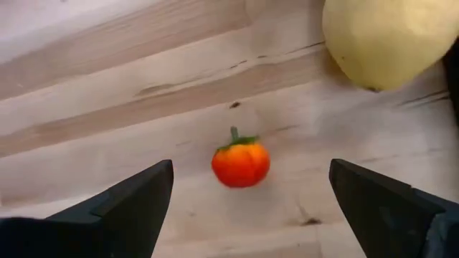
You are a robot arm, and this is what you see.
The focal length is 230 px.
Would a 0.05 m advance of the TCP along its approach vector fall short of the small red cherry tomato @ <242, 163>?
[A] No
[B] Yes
[A] No
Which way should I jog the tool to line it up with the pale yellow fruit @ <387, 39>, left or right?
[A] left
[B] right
[B] right
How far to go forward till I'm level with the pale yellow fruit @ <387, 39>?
0.005 m.
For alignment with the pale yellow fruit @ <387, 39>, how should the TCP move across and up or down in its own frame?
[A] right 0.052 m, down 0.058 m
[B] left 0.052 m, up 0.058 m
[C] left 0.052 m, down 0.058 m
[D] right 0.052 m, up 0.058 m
[D] right 0.052 m, up 0.058 m
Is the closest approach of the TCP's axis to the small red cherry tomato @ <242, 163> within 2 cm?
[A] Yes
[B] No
[A] Yes
